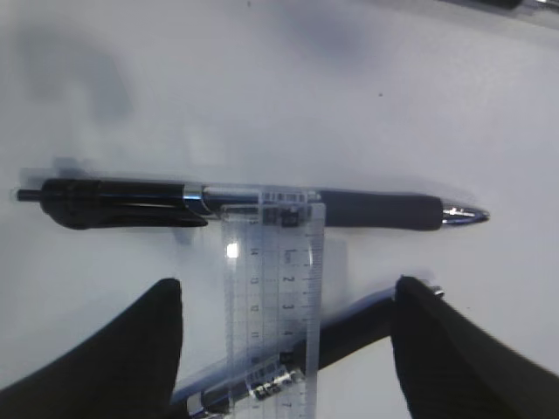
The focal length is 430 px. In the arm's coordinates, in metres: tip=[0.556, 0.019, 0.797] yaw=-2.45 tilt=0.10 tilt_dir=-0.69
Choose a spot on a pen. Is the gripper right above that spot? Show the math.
Pen: at (80, 204)
Where the gripper would land: (287, 275)
Offset right in the picture: about -0.064 m
Offset up in the picture: about 0.025 m
Picture right, in the arm's axes = (cos(yaw), sin(yaw)) = (cos(-2.45), sin(-2.45)) = (-0.770, -0.638)
Picture up, in the arm's axes = (-sin(yaw), cos(yaw)) = (0.638, -0.770)
Move = offset right * picture right + offset up * picture up = -0.064 * (-0.770, -0.638) + 0.025 * (0.638, -0.770) = (0.065, 0.022) m
New position = tip + move = (0.556, 0.019) + (0.065, 0.022) = (0.621, 0.041) m
Distance to move = sqrt(0.065^2 + 0.022^2) = 0.069 m
Lined up (within 0.02 m)? 0.069 >= 0.02, so no
